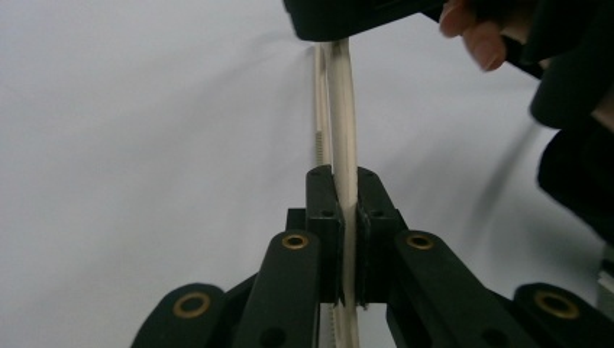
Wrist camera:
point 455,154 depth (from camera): 0.265m
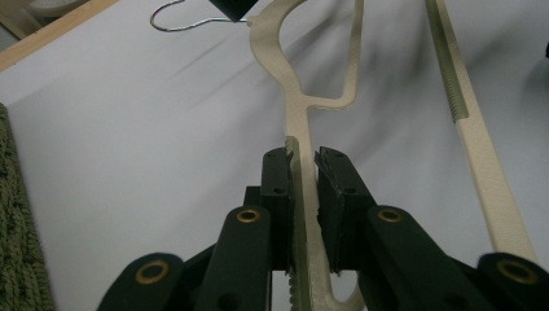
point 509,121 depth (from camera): 0.170m
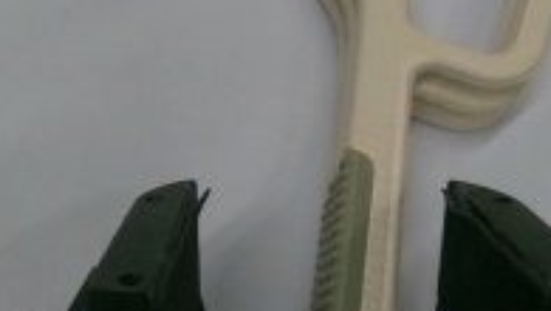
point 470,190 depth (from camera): 0.090m
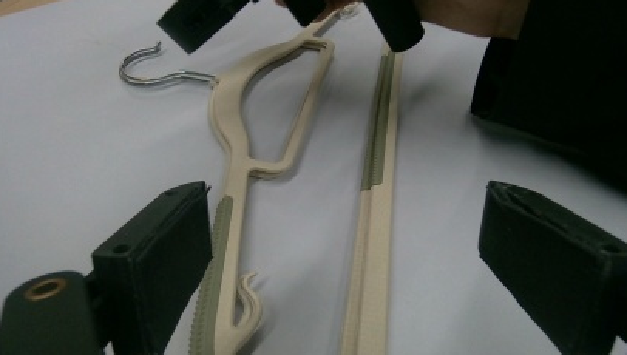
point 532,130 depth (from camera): 0.207m
